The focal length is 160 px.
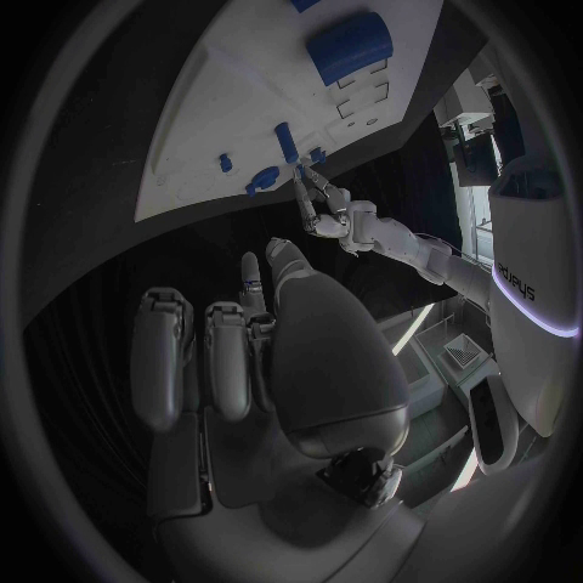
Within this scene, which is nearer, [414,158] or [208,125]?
[208,125]

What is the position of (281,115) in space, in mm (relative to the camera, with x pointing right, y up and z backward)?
(-6, 147, -134)

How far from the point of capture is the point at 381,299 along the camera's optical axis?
4.827ft

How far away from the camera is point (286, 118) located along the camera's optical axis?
0.14 m

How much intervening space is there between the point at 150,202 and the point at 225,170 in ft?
0.36

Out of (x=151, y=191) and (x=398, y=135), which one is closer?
(x=151, y=191)

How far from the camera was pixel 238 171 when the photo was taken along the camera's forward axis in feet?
0.77

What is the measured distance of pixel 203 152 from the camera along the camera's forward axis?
12.8 cm

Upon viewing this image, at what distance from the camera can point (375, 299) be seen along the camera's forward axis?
1482 mm

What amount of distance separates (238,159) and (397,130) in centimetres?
43.9

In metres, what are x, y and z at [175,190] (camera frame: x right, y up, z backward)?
(-0.151, 0.109, -0.175)

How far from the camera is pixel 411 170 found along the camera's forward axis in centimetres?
93.0

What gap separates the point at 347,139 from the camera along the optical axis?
0.914 feet

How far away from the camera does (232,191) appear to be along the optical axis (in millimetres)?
303

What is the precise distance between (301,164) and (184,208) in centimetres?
25.1

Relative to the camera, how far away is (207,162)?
147mm

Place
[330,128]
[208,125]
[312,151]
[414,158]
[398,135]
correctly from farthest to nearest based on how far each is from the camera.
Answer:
[414,158], [398,135], [312,151], [330,128], [208,125]

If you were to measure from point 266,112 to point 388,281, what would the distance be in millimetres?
1579

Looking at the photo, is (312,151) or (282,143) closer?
(282,143)

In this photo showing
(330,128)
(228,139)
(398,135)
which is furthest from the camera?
(398,135)

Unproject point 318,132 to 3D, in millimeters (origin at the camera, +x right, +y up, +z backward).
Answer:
(51, 205, -215)

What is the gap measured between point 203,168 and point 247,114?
7.5 centimetres

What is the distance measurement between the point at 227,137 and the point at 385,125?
357mm
